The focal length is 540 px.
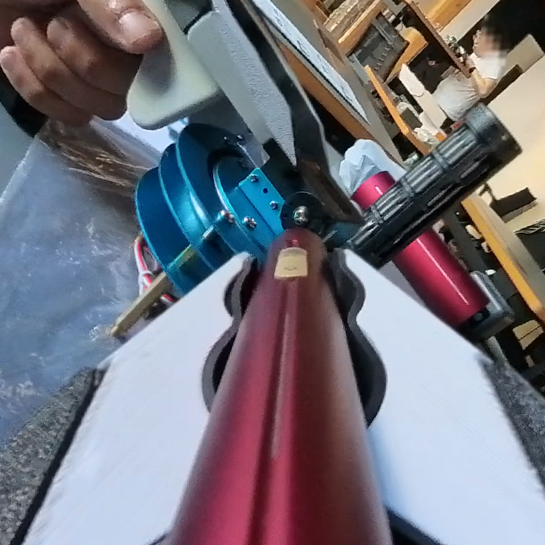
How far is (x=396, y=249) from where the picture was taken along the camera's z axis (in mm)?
504

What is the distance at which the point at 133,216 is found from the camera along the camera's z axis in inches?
12.09

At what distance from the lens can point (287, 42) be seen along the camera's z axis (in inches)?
45.27

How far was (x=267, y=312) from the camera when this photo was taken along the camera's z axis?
0.096 meters

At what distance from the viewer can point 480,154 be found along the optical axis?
45.5 cm

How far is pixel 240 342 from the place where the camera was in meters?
0.090

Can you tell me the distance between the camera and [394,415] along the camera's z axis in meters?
0.082

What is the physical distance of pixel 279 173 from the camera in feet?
0.750
